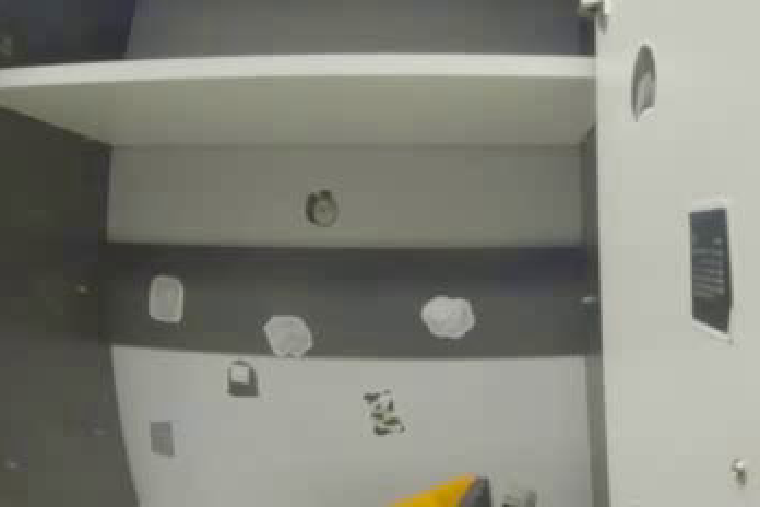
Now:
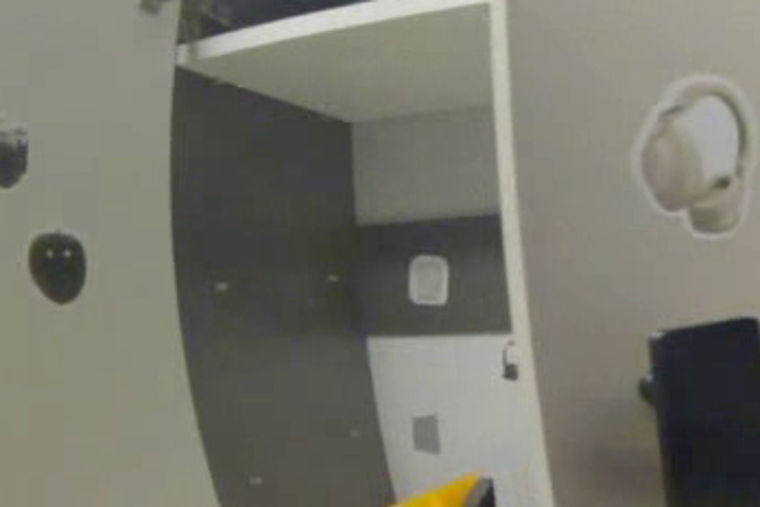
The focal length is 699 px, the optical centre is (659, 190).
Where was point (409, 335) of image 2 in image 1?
[148, 346]
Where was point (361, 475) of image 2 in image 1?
[104, 469]
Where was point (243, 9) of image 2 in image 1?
[28, 44]
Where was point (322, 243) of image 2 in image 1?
[74, 257]
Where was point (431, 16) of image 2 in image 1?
[162, 79]
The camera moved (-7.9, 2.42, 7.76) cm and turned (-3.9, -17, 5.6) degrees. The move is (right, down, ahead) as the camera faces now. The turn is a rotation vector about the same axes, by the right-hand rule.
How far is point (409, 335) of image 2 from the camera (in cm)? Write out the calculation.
In image 1: (148, 346)
Lens distortion: too large to triangulate
Estimated depth ≈ 58.7 cm
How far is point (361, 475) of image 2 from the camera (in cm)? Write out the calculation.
In image 1: (104, 469)
Lens distortion: too large to triangulate
Estimated depth ≈ 51.3 cm
